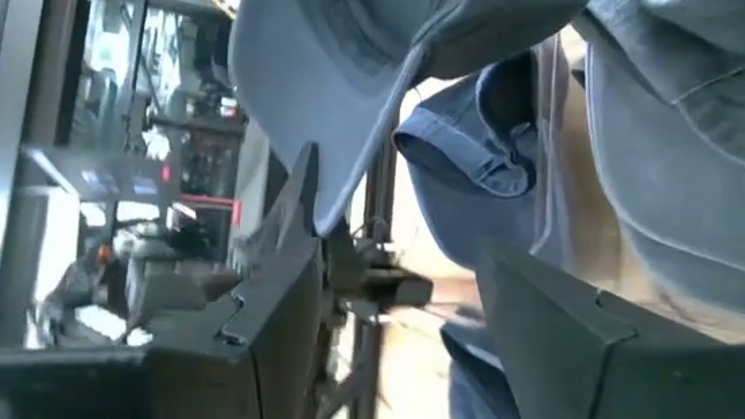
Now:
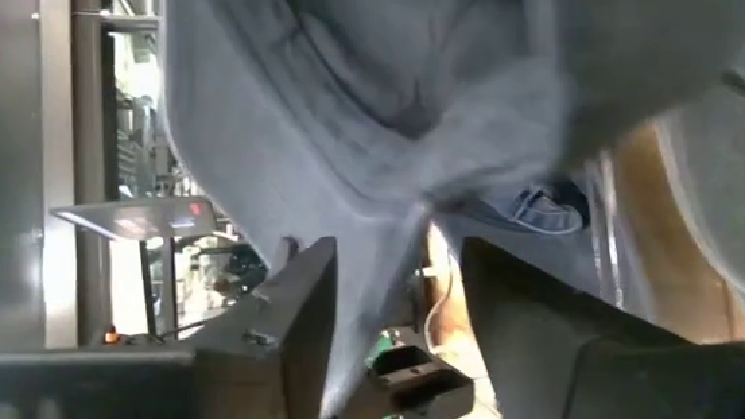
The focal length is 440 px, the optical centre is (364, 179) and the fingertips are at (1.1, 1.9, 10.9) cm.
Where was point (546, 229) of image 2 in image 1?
[500, 192]
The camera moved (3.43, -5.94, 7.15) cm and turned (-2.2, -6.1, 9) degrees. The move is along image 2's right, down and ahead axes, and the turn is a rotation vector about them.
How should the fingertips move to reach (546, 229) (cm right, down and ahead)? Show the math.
In image 1: (500, 192)
Lens distortion: small
Corrected for the turn = (500, 192) rotated by (2.2, 6.1, -9) degrees = (552, 149)
Shift in y = 149 - 229 = -80 px
Pixels from centre = 149 - 179 = -30 px
Depth = (focal length × move down - pixels from centre × move ahead) / shift = (440 × (-5.94) - (-30) × 7.15) / (-80) = (-2613.6 - (-214.5)) / (-80) = -2399.1 / (-80) = 30.0 cm
Right of the camera = (x - centre x) × depth / focal length = (546 - 364) × 30.0 / 440 = 12.4 cm
Down from the camera = (y - centre y) × depth / focal length = (229 - 179) × 30.0 / 440 = 3.4 cm
Offset = (right, down, depth) - fingertips = (12.4, 3.4, 30.0) - (1.1, 1.9, 10.9) = (11.3, 1.5, 19.1) cm
Between the fingers? no
